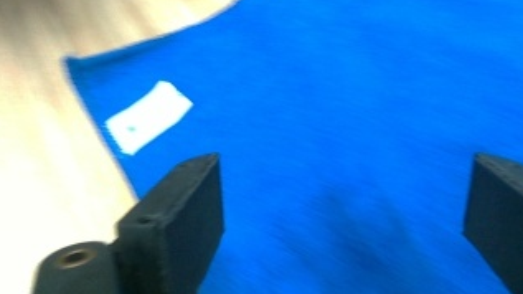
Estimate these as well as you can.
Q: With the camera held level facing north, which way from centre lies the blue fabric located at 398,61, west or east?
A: east
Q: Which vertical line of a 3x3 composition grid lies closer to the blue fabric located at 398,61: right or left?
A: right
